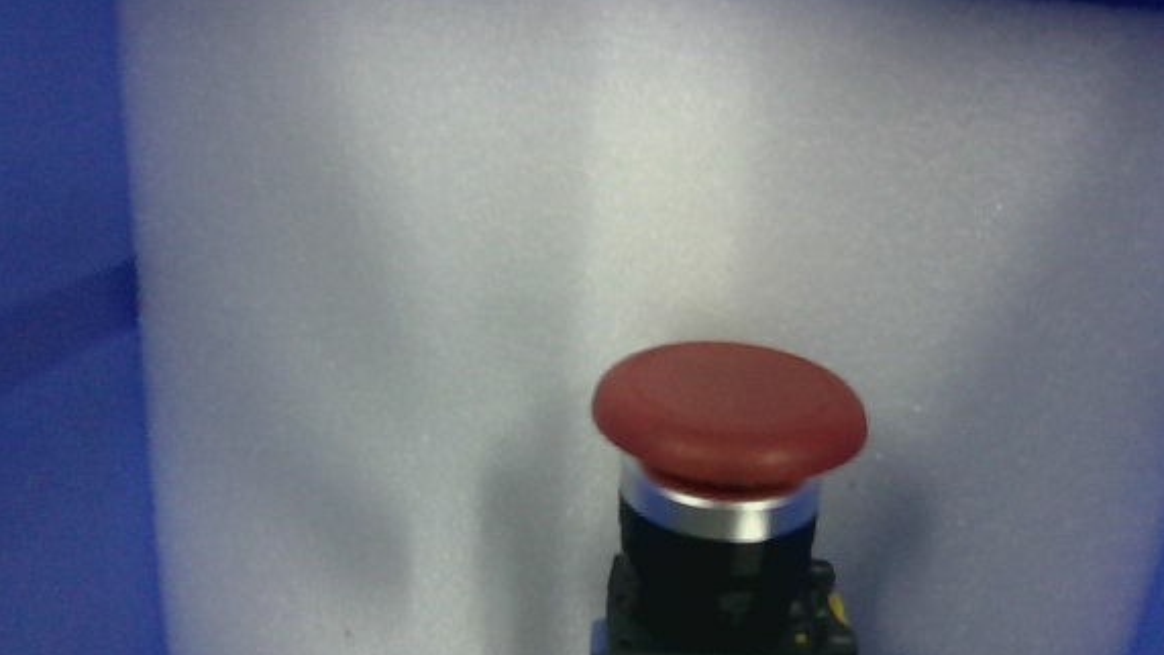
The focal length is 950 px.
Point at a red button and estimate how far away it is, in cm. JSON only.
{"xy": [722, 419], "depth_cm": 12.8}
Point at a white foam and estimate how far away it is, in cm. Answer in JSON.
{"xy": [449, 174], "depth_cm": 14.9}
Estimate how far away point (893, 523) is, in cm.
16.4
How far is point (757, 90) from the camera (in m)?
0.144
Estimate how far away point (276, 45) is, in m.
0.144
